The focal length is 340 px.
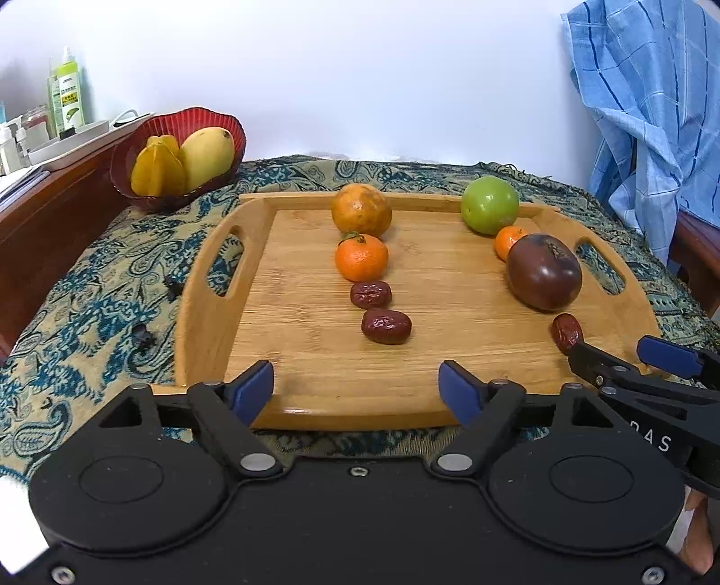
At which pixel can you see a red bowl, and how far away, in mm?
[224,131], 390 mm

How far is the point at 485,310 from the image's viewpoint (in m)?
0.238

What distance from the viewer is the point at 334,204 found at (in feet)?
0.932

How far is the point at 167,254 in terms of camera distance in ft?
0.973

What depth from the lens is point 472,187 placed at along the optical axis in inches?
12.02

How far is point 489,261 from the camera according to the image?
28.8 cm

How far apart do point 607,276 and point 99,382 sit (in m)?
0.477

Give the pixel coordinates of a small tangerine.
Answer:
(507, 240)

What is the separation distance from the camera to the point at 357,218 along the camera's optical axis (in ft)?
0.901

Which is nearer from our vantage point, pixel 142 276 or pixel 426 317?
pixel 426 317

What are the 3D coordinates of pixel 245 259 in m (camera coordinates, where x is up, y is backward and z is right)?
(0.020, -0.264, -0.092)

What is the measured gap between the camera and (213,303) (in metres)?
0.209

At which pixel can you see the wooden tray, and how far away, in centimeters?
(211, 315), 20.3 centimeters

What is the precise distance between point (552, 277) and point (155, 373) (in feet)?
0.937

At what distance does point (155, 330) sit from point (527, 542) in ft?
0.854

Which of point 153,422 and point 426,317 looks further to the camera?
point 426,317

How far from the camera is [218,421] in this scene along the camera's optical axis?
74 millimetres

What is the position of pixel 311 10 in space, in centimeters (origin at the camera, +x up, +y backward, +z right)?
(50.6, -46.6, -8.7)

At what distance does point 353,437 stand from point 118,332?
20.5cm

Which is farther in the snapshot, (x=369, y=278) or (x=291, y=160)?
(x=291, y=160)
